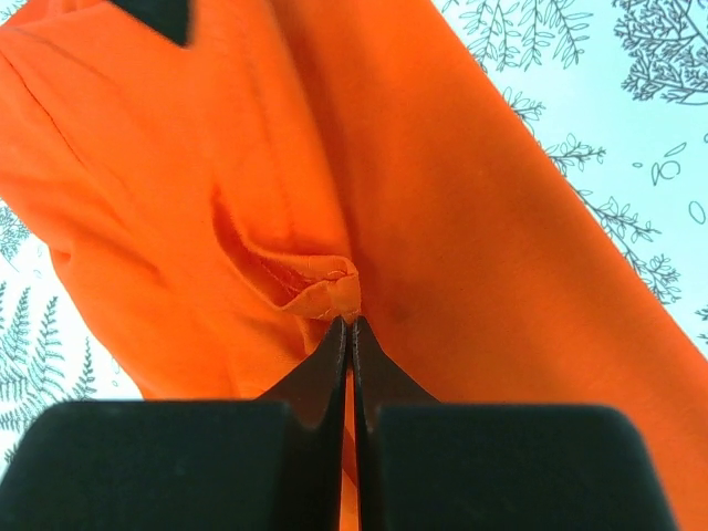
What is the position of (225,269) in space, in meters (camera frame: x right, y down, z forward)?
(-0.050, 0.000, 0.168)

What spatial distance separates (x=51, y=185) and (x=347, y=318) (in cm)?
15.7

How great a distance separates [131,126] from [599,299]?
19.6cm

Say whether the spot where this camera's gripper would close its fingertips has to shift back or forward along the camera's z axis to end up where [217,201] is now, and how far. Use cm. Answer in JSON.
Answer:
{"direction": "forward", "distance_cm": 2.0}

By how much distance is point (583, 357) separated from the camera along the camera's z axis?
0.151 m

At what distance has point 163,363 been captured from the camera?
17.7 cm

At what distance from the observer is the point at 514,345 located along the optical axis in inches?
6.19

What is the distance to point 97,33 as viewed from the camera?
0.184 m

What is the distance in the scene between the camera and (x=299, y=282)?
6.26 inches

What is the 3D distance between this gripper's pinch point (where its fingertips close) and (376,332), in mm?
24

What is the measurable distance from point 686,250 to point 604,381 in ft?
0.169

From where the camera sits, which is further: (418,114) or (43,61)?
(43,61)

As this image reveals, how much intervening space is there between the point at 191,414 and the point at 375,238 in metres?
0.138

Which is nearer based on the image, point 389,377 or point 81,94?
point 389,377

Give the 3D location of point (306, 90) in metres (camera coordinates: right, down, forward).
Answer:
(-0.019, -0.070, 0.169)

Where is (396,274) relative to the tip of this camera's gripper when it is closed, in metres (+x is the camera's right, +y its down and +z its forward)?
(0.018, -0.017, 0.018)

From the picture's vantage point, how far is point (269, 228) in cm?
16.1

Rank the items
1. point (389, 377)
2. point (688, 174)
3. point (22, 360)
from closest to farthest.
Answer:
point (389, 377) → point (688, 174) → point (22, 360)

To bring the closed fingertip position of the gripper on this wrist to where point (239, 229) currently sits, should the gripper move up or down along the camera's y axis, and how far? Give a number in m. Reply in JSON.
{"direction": "up", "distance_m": 0.035}

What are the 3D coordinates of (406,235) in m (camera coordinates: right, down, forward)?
(0.020, -0.013, 0.165)

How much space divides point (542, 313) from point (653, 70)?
0.089 m

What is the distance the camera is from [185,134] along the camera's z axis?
176 mm

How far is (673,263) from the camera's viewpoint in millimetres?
145

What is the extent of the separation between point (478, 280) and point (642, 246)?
56 millimetres

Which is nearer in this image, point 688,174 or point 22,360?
point 688,174

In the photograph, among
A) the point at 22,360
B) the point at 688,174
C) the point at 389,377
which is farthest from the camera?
the point at 22,360

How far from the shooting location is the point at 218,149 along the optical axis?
0.551 ft
